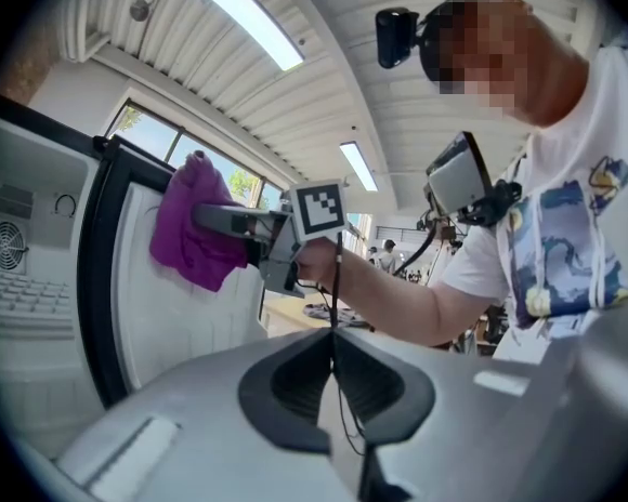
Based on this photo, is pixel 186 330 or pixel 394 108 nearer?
pixel 186 330

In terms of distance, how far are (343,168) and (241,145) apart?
1.613m

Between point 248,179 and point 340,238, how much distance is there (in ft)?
9.696

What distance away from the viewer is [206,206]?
0.172m

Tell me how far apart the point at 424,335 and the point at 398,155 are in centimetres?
233.7

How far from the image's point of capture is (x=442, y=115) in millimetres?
1017

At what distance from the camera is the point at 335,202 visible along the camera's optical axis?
18.4 cm

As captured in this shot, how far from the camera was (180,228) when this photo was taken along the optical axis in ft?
0.553

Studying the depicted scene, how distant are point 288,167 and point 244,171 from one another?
30.56 inches

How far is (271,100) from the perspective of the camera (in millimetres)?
1372

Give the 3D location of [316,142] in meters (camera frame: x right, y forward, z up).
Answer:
(0.021, 2.001, 1.492)

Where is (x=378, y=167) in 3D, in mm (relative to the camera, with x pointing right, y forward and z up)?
(977, 2239, 1296)

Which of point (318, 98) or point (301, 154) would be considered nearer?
point (318, 98)

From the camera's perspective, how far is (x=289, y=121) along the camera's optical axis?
1691 mm

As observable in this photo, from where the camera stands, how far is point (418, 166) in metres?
1.911

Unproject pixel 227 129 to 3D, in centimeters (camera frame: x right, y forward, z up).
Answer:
(-115.3, 173.6, 159.1)

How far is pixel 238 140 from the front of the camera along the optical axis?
192.7 cm

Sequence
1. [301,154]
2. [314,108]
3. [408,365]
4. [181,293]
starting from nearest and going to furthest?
[408,365], [181,293], [314,108], [301,154]

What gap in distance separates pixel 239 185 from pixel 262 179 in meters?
0.439

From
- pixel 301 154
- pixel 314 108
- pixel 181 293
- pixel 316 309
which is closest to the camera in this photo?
pixel 181 293

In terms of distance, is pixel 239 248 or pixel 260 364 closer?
pixel 260 364

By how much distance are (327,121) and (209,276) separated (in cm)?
208.1

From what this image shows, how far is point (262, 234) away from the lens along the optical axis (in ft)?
0.617
